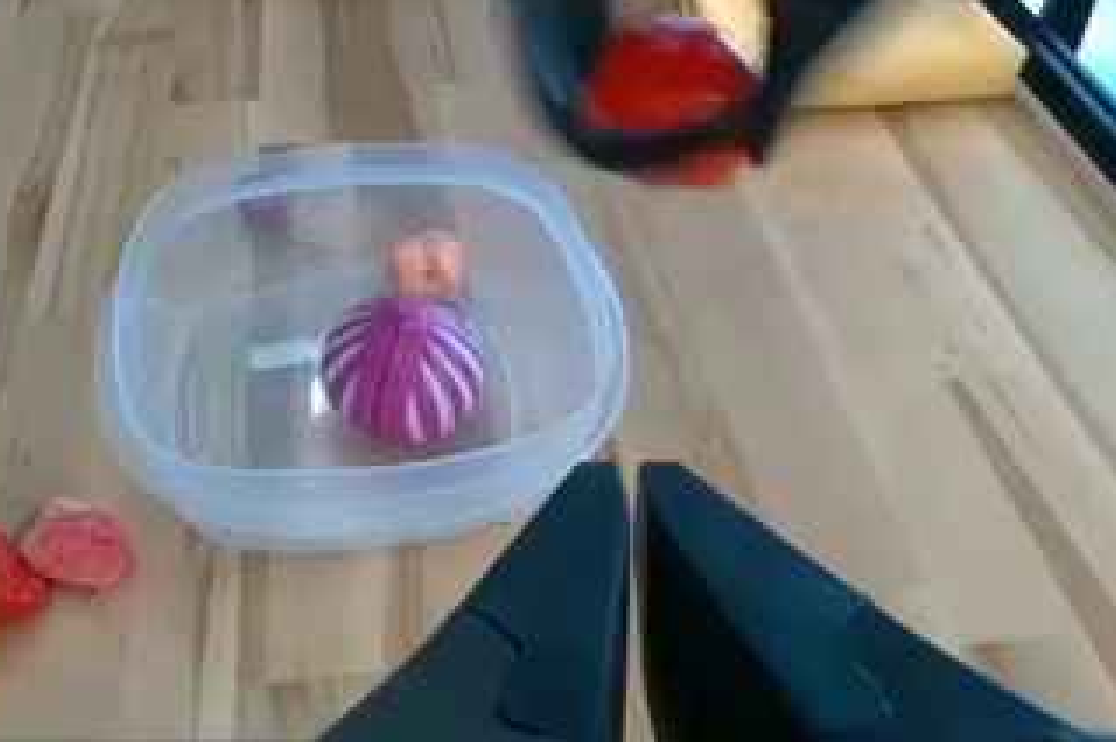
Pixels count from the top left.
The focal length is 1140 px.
To approach the purple-and-white striped toy from the side facing the red tomato at (x=669, y=78), do I come in from the right or left, in the camera view?
Answer: right
Which direction word would mislead someone about where the purple-and-white striped toy is relative to the red tomato at (x=669, y=78), left or right?
Answer: right
